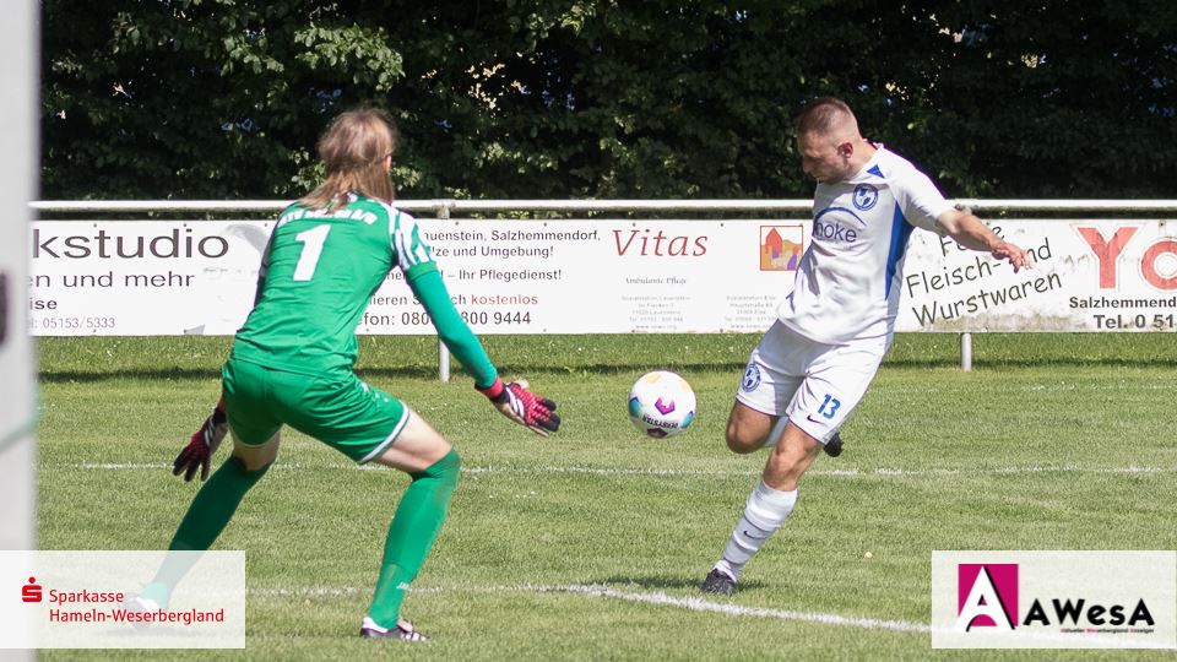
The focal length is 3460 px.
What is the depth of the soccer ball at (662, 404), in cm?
1529.7
